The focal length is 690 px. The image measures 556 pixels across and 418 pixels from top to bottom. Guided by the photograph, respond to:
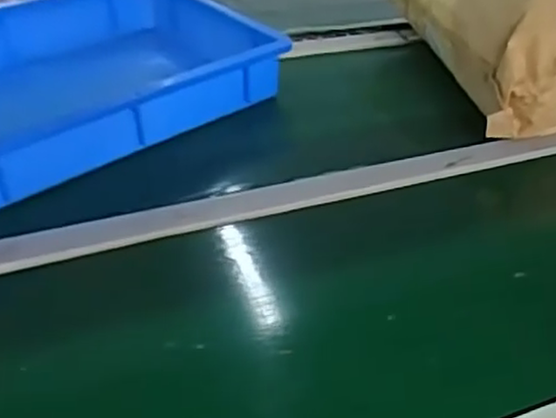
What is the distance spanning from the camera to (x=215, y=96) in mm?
806

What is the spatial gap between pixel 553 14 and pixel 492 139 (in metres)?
0.145

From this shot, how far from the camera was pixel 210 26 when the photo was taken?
960 millimetres

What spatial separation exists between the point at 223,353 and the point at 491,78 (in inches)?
17.65

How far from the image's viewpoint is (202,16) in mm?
963

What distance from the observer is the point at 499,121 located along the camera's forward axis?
716 millimetres

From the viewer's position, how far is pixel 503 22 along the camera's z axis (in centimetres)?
74.2

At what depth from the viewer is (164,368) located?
824 mm

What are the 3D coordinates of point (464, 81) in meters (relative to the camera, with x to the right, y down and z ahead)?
(0.228, -0.153, 0.815)

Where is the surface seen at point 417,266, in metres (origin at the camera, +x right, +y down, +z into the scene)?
(0.169, 0.068, 0.797)

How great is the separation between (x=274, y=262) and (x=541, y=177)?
33.6cm

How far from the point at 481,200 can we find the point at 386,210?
0.395ft

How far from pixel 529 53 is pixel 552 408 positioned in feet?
1.350

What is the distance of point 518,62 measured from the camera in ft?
2.360

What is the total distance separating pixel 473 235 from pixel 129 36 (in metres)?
0.541

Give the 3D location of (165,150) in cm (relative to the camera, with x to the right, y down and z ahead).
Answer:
(-11.9, -6.3, 83.1)

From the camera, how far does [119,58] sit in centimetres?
96.8

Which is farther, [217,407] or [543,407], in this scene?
[217,407]

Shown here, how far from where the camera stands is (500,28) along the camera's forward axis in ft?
2.439
